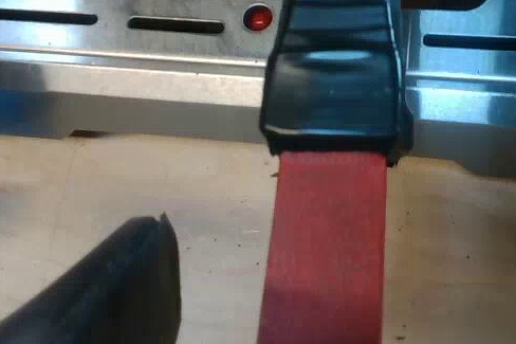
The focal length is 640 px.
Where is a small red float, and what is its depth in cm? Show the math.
Position in the image: (258, 18)
Endpoints: (243, 17), (272, 17)
Size in pixels = 272 - 243 = 29 px
Real size ~ 1.1 cm
Distance from the camera = focal length * real size / size in pixels = 640 * 1.1 / 29 = 24.3 cm
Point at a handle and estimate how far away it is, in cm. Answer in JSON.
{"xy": [333, 48], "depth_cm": 11.7}
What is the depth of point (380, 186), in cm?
11.2
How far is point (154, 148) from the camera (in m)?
0.28
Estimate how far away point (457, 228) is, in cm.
25.9
